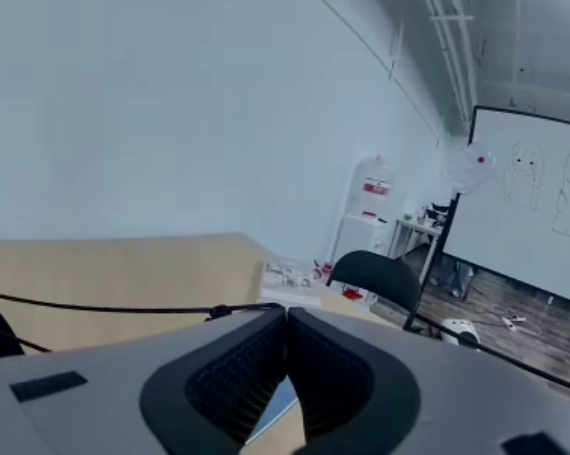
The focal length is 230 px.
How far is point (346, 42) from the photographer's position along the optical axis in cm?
111.3

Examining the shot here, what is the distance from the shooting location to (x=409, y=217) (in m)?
2.779

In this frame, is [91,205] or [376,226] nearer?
[91,205]

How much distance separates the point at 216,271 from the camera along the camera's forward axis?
0.686m

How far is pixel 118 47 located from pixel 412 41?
2.571 meters

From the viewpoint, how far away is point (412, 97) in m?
2.007

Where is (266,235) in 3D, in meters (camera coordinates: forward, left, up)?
(1.200, 0.099, -0.045)

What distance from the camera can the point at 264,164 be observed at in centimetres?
103.6

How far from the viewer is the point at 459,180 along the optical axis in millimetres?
1052

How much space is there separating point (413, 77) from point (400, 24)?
2.072 feet

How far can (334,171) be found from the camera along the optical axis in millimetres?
1440

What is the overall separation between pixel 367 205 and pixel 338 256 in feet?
1.480

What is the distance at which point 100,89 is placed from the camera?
496mm

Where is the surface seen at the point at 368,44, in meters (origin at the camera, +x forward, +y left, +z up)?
(1.253, -0.606, 1.299)

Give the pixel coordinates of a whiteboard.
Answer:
(567, 204)

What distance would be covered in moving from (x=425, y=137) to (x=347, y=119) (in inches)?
82.30

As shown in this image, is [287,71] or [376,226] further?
[376,226]

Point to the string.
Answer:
(107, 309)

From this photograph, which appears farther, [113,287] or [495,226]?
[495,226]
